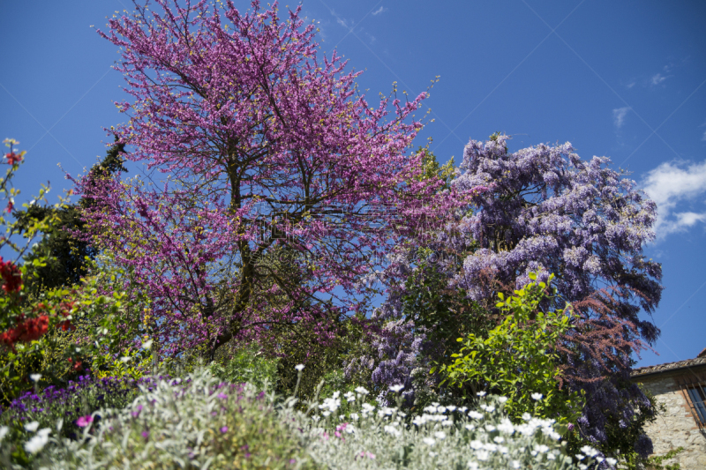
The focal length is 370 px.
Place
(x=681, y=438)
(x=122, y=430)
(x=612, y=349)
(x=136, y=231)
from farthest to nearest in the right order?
(x=681, y=438)
(x=612, y=349)
(x=136, y=231)
(x=122, y=430)

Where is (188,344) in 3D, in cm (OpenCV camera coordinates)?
(-257, 171, 586)

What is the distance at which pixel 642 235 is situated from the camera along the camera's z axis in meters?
9.77

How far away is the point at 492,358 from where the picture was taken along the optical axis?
4016 millimetres

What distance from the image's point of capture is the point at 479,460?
8.86ft

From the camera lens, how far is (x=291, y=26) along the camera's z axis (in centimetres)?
654

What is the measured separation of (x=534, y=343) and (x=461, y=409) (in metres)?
1.12

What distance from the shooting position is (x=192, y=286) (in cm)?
624

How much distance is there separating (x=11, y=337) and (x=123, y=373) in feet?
6.94

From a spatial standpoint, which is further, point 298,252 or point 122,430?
point 298,252

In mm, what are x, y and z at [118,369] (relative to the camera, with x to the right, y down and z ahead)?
(-3123, 1800, 4988)

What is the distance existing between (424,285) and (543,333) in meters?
2.61

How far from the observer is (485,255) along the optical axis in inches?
378

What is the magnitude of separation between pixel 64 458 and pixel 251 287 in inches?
174

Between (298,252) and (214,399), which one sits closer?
(214,399)

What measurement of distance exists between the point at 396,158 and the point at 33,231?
501 cm

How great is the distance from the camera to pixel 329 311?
6824mm

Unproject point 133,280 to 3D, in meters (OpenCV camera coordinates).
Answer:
(-3.23, 0.68, 5.52)

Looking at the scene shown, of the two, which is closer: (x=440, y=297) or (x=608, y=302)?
(x=440, y=297)

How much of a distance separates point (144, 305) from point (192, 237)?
1.23 metres

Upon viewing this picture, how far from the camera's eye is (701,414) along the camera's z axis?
14172mm

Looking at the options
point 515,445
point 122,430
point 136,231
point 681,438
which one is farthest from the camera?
point 681,438

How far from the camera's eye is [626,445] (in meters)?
11.1
